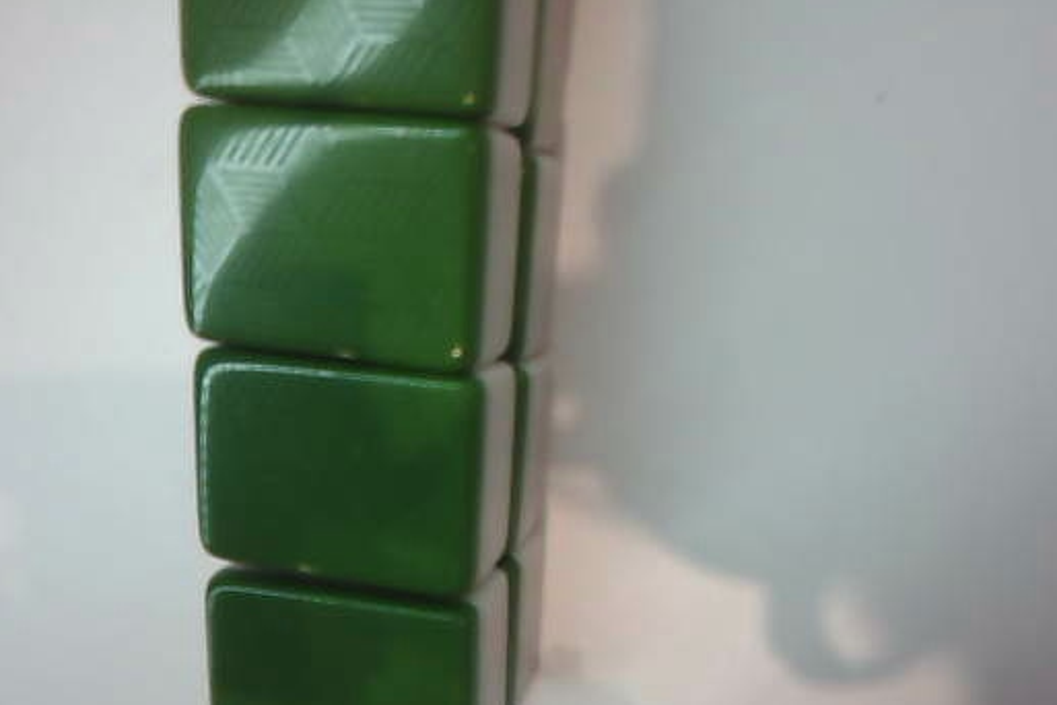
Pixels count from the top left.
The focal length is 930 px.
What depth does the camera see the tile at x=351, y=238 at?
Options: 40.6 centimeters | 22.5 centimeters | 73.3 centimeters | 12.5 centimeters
12.5 centimeters

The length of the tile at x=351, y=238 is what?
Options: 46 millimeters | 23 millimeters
46 millimeters

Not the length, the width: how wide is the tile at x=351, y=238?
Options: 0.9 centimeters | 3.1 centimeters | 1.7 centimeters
3.1 centimeters

